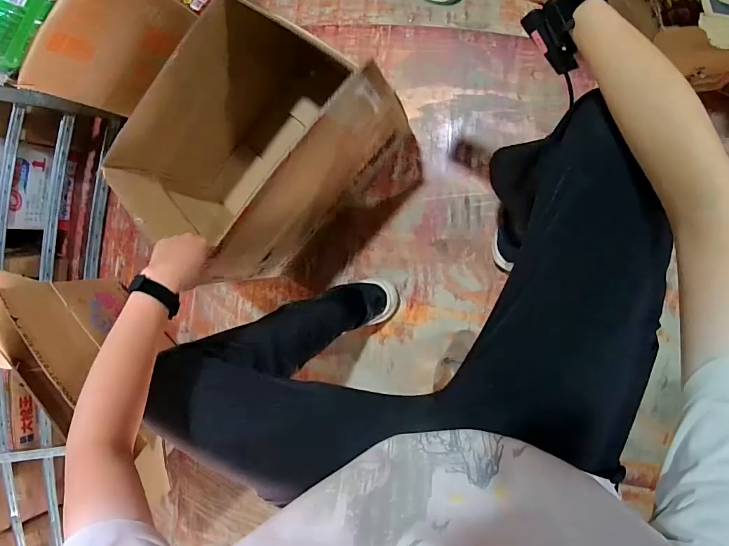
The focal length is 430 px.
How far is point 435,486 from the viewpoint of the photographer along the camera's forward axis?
33.7 cm

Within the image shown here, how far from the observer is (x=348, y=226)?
949 mm

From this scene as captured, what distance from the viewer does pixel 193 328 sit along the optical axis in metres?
1.09

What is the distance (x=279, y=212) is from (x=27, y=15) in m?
0.57

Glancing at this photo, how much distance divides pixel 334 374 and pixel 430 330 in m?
0.24

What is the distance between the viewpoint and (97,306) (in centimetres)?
91.4

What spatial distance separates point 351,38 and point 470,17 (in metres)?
0.29

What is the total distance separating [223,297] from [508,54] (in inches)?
35.75

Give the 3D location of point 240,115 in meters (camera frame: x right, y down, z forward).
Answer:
(-0.276, -0.368, 0.919)

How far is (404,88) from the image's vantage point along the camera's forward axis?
2.966ft

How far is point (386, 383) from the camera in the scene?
0.95 metres

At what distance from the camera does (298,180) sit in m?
0.65

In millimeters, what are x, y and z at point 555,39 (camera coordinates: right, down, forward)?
(194, -221, 342)

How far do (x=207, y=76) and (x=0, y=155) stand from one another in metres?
0.75

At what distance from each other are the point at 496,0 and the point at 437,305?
2.313 ft

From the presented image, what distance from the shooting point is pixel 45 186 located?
106.6 cm

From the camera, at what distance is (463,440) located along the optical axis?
1.225 ft

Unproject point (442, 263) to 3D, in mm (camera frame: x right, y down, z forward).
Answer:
(166, -20, 903)
